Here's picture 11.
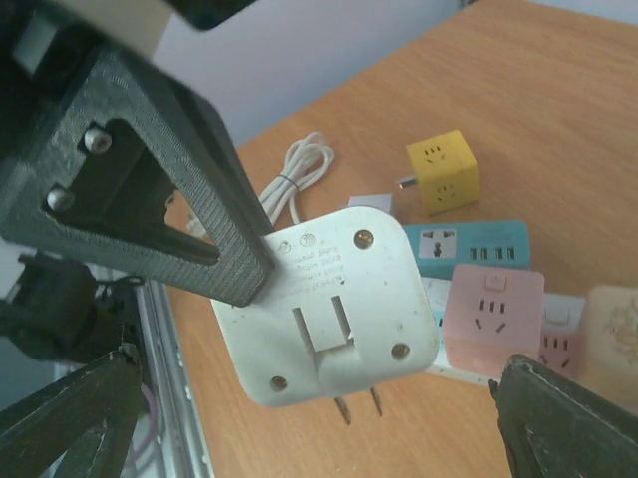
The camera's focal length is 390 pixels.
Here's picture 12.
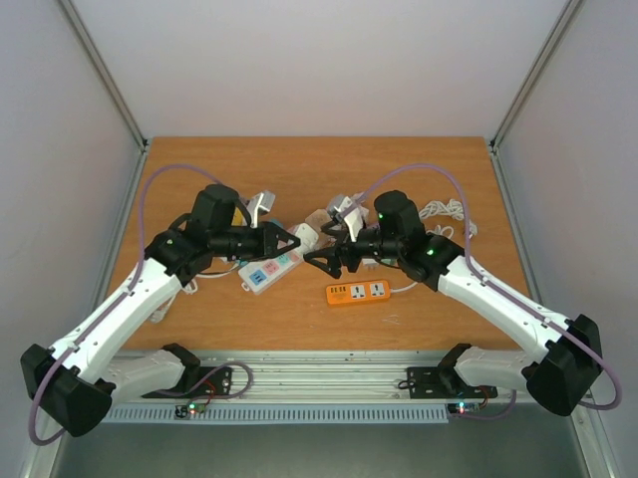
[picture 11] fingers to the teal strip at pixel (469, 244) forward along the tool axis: 25.2 cm
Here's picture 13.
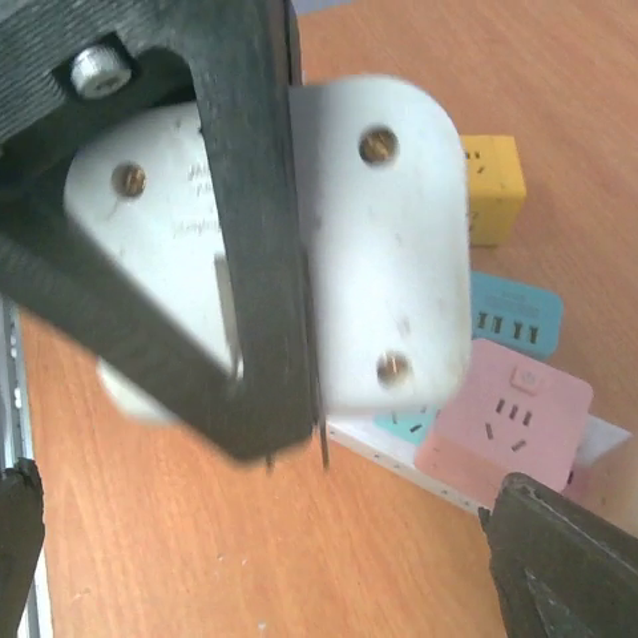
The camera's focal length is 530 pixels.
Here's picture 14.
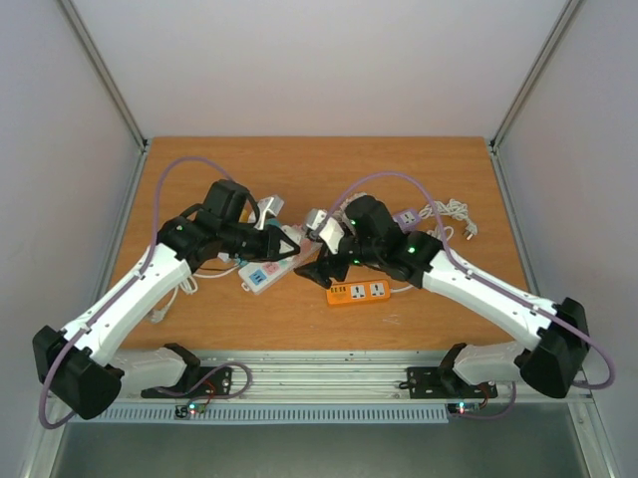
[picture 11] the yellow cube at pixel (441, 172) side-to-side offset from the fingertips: 12.0 cm to the right
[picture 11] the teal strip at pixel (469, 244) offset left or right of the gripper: 13.8 cm to the right
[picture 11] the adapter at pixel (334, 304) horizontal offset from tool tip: 0.5 cm to the right
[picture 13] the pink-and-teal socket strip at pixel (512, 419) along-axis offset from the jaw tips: 12.6 cm
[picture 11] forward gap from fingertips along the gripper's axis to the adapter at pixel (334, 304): 2.7 cm
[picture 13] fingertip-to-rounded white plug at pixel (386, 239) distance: 5.1 cm
